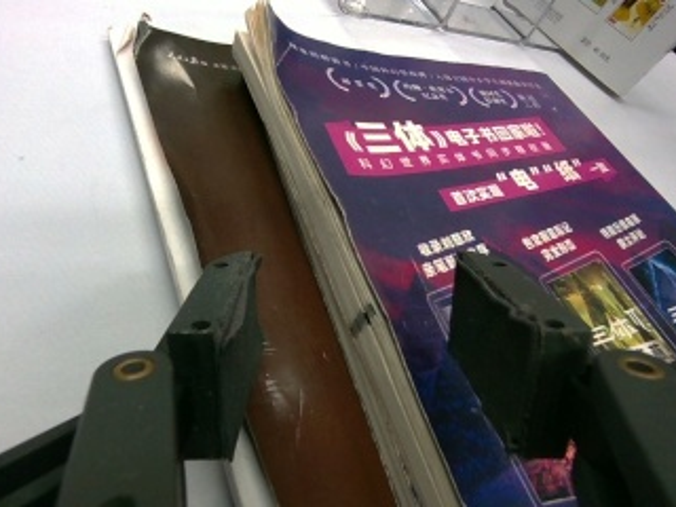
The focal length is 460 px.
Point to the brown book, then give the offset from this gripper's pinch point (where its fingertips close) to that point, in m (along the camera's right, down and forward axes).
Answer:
[210, 159], offset (-0.046, -0.038, 0.031)

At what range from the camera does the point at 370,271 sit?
0.408 ft

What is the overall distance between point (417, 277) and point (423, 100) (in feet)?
0.331

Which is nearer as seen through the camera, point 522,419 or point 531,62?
point 522,419

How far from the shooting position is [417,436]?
0.331ft

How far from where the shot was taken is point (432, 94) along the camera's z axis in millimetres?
206

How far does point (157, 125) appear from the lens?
0.143m

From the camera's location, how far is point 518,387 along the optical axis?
0.075m

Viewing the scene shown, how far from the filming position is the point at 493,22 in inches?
13.28

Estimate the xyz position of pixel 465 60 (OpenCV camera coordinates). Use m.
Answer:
(0.077, -0.118, 0.281)

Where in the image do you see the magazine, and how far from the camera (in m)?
[505,180], 0.185 m

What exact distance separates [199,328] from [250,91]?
0.122m

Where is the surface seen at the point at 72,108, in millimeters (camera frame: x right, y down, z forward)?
(-86, -47, 144)

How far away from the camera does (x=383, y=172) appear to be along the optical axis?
0.156m

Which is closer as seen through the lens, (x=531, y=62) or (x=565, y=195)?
(x=565, y=195)

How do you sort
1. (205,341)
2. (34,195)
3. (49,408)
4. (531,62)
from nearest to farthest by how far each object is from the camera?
(205,341) → (49,408) → (34,195) → (531,62)

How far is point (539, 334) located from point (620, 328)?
10.4 cm

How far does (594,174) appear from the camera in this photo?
8.43 inches

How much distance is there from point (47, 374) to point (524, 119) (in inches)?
8.59
